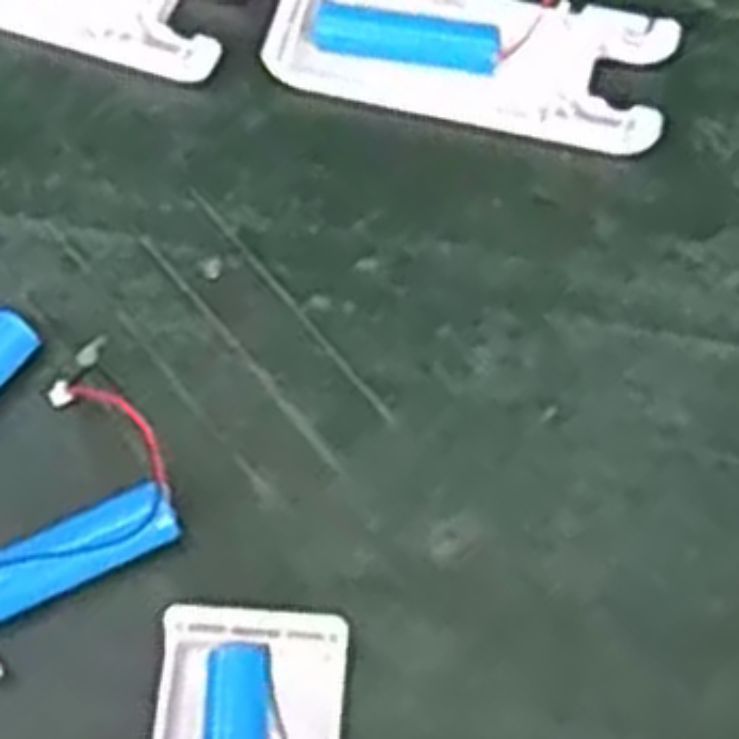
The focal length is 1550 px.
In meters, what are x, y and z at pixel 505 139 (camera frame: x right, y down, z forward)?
(0.036, -0.061, 0.405)

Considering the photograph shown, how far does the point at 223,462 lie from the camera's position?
372 mm

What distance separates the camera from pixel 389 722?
1.145 feet

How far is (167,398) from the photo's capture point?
37.9cm

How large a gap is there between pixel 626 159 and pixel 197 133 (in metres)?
0.114

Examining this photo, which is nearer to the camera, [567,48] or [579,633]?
[579,633]

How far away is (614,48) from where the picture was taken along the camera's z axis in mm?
409

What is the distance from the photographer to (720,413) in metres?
0.374

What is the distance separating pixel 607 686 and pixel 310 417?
0.092 metres

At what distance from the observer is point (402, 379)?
0.379 meters

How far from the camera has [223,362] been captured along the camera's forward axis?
15.12 inches

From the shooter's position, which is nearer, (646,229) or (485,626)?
(485,626)

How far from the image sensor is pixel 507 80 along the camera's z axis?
409 millimetres

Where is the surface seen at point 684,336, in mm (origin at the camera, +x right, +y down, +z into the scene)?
(78, -8, 383)

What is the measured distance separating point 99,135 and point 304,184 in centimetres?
5.7

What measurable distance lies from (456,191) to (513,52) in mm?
44

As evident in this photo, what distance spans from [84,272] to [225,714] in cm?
12.0

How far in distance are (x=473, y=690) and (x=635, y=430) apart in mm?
73

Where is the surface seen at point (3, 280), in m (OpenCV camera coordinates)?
(-0.092, -0.023, 0.393)

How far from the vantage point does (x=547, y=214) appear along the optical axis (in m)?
0.398
